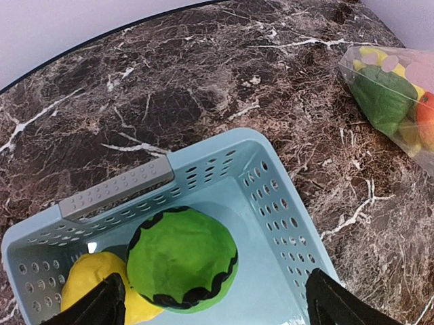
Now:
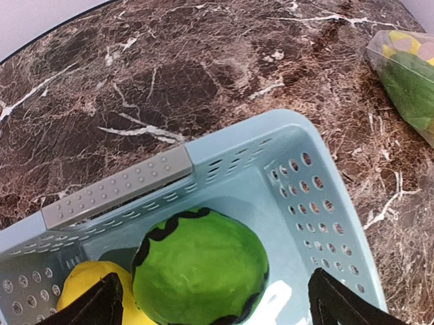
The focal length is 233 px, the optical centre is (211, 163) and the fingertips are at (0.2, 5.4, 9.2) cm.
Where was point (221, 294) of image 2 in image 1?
[193, 268]
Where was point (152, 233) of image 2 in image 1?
[143, 224]
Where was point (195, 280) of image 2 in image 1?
[173, 256]
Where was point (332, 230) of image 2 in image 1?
[290, 225]
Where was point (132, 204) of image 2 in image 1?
[128, 203]
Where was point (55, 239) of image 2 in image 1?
[66, 231]
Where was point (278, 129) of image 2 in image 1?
[238, 143]
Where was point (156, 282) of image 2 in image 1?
[144, 260]
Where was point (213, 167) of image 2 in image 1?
[190, 174]
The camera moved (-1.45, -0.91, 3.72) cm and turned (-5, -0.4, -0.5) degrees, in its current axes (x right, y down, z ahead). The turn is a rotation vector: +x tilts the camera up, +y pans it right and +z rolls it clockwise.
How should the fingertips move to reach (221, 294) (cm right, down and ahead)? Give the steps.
Match in image 1: (193, 268)
Lens distortion: large, but it mostly cancels out here
Corrected for the turn = (193, 268) rotated by (5, 0.4, 0.5) degrees = (194, 244)
Disparity in y = 244 - 294 = -50 px
Pixels from centre = 244 - 163 = 81 px
Depth = (focal length * move down - pixels from centre * move ahead) / disparity = (233 * (-0.91) - 81 * 3.72) / (-50) = (-212.03 - 301.32) / (-50) = -513.35 / (-50) = 10.3 cm
Right of the camera: about 0.5 cm
Down from the camera: about 6.5 cm
Offset = (right, down, depth) - fingertips = (0.5, 6.5, 10.3) - (0.2, 5.4, 9.2) = (0.3, 1.1, 1.1) cm
Between the fingers? maybe
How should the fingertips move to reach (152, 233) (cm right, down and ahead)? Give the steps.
Match in image 1: (143, 224)
Lens distortion: small
Corrected for the turn = (143, 224) rotated by (5, 0.4, 0.5) degrees = (146, 202)
Disparity in y = 202 - 233 = -31 px
Pixels from centre = 202 - 163 = 39 px
Depth = (focal length * move down - pixels from centre * move ahead) / disparity = (233 * (-0.91) - 39 * 3.72) / (-31) = (-212.03 - 145.08) / (-31) = -357.11 / (-31) = 11.5 cm
Right of the camera: about -3.0 cm
Down from the camera: about 3.7 cm
Offset = (right, down, depth) - fingertips = (-3.0, 3.7, 11.5) - (0.2, 5.4, 9.2) = (-3.2, -1.7, 2.3) cm
Between the fingers? no
